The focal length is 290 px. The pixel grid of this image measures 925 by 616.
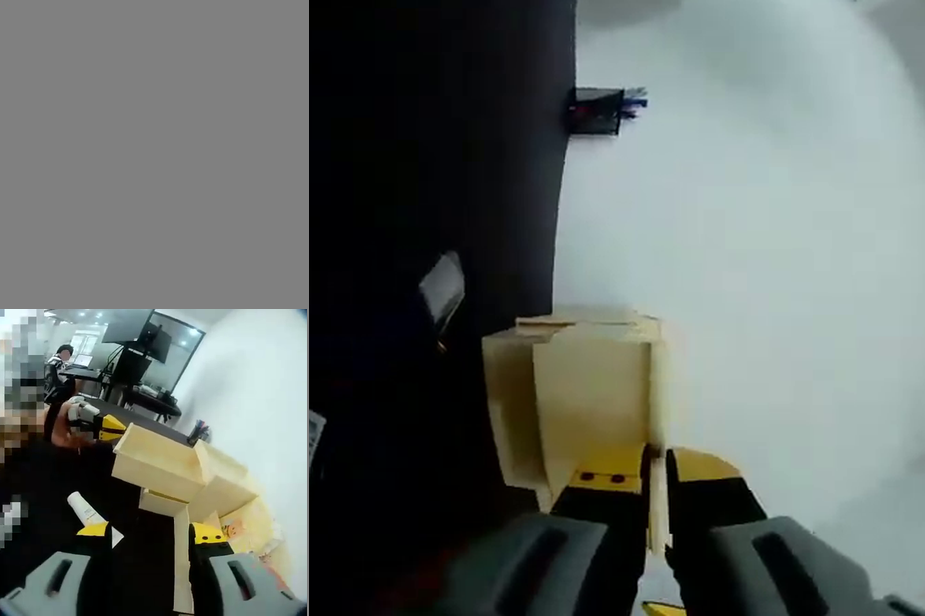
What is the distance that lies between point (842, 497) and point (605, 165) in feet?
3.831

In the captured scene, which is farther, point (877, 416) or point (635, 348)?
point (877, 416)

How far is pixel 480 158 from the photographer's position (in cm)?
15.4

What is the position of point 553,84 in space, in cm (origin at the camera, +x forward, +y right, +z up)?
(28.4, -9.6, 28.3)

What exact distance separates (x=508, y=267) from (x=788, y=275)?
550mm

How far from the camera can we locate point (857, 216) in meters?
0.558

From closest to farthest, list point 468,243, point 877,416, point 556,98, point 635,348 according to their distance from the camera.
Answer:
point 635,348, point 468,243, point 556,98, point 877,416

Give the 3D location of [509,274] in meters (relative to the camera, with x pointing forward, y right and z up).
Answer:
(0.254, -0.100, 0.031)

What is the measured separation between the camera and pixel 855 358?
1.838 feet

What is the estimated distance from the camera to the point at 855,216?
0.558m

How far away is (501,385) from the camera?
181 mm

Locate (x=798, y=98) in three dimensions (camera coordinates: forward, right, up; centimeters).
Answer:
(53.9, 47.7, 61.2)

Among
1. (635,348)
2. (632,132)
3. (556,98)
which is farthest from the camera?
(632,132)

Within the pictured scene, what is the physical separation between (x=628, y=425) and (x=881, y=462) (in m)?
1.148

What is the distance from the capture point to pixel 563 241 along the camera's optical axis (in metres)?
0.509

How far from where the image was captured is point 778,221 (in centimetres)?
53.9

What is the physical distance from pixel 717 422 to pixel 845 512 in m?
0.722

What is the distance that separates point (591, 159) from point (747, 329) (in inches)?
17.95

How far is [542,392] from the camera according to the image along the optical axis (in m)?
0.123

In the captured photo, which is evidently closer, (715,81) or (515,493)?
(515,493)

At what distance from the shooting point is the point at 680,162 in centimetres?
52.3

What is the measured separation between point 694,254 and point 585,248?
20.1 centimetres

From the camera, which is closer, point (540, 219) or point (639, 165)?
point (540, 219)
